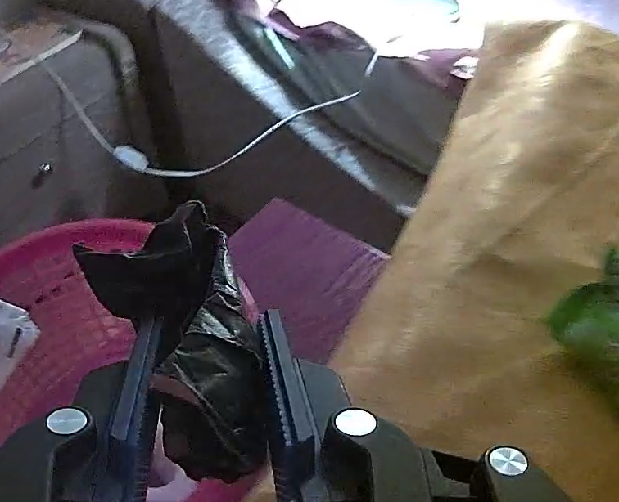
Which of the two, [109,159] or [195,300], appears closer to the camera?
[195,300]

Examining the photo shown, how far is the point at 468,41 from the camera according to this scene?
64.5 centimetres

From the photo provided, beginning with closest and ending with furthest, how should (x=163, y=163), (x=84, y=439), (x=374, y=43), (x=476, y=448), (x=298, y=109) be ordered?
(x=84, y=439)
(x=476, y=448)
(x=374, y=43)
(x=298, y=109)
(x=163, y=163)

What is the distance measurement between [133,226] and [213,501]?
6.69 inches

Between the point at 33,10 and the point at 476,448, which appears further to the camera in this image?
the point at 33,10

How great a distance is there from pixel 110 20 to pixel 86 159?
10.49 inches

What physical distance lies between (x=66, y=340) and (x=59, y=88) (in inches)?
22.05

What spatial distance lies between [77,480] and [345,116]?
70.2 cm

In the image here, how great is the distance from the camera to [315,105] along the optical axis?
28.82 inches

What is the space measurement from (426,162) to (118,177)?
0.564 metres

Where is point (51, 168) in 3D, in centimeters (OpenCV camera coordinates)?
(-43.0, -13.6, 76.4)

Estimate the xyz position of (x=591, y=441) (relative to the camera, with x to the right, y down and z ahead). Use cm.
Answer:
(9.9, 6.6, 14.5)

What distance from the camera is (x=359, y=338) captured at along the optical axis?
0.618 ft

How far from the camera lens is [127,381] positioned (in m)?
0.086

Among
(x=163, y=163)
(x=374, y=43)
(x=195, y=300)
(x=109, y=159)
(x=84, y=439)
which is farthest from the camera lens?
(x=163, y=163)

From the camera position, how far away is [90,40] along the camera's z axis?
2.478 ft

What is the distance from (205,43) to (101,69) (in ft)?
0.623

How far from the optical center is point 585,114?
25.7 centimetres

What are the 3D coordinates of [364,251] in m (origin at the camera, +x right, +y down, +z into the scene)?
(0.056, 0.001, 0.513)

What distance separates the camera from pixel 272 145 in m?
0.776

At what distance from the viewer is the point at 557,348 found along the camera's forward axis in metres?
0.168

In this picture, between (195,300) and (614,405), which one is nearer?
(195,300)

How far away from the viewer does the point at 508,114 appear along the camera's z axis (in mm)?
280
